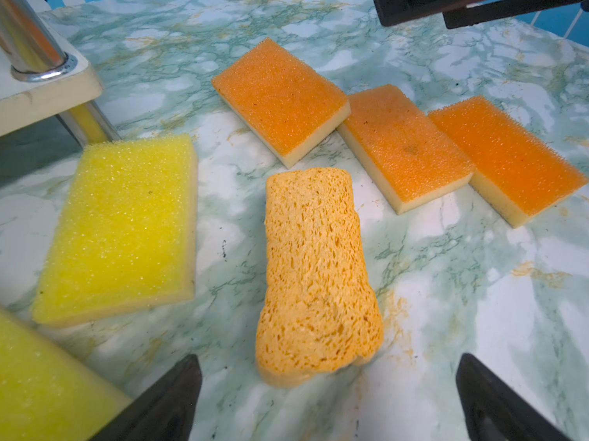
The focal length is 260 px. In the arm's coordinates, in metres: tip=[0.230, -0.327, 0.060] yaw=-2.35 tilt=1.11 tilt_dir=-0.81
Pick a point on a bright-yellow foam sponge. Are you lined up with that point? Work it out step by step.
Bright-yellow foam sponge: at (120, 262)
Spot straight below the gripper: (322, 376)
Gap right in the image ≈ -0.109 m
Gap up in the image ≈ 0.052 m
Image right, in the arm's axes = (cos(yaw), sin(yaw)) = (cos(-2.35), sin(-2.35)) = (-0.703, -0.711)
Image up, in the arm's axes = (-sin(yaw), cos(yaw)) = (0.711, -0.703)
Move = gap right × image right + gap up × image up = -0.109 × (-0.703, -0.711) + 0.052 × (0.711, -0.703) = (0.114, 0.041) m
Target = tip + move = (0.230, -0.327) + (0.114, 0.041) = (0.344, -0.286) m
Distance to move = √(0.114² + 0.041²) = 0.121 m
Lined up (within 0.02 m)? 0.121 ≥ 0.02, so no
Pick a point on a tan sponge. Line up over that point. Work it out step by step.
Tan sponge: at (320, 332)
Spot straight below the gripper: (322, 376)
Gap right in the image ≈ -0.001 m
Gap up in the image ≈ 0.018 m
Image right, in the arm's axes = (cos(yaw), sin(yaw)) = (cos(-2.35), sin(-2.35)) = (-0.703, -0.711)
Image up, in the arm's axes = (-sin(yaw), cos(yaw)) = (0.711, -0.703)
Move = gap right × image right + gap up × image up = -0.001 × (-0.703, -0.711) + 0.018 × (0.711, -0.703) = (0.014, -0.012) m
Target = tip + move = (0.230, -0.327) + (0.014, -0.012) = (0.244, -0.339) m
Distance to move = √(0.014² + (-0.012)²) = 0.018 m
Already lined up (within 0.02 m)? 0.018 < 0.02, so yes
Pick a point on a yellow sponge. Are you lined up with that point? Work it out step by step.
Yellow sponge: at (23, 403)
Spot straight below the gripper: (322, 376)
Gap right in the image ≈ -0.119 m
Gap up in the image ≈ -0.006 m
Image right, in the arm's axes = (cos(yaw), sin(yaw)) = (cos(-2.35), sin(-2.35)) = (-0.703, -0.711)
Image up, in the arm's axes = (-sin(yaw), cos(yaw)) = (0.711, -0.703)
Move = gap right × image right + gap up × image up = -0.119 × (-0.703, -0.711) + (-0.006) × (0.711, -0.703) = (0.079, 0.089) m
Target = tip + move = (0.230, -0.327) + (0.079, 0.089) = (0.309, -0.238) m
Distance to move = √(0.079² + 0.089²) = 0.119 m
Lined up (within 0.02 m)? 0.119 ≥ 0.02, so no
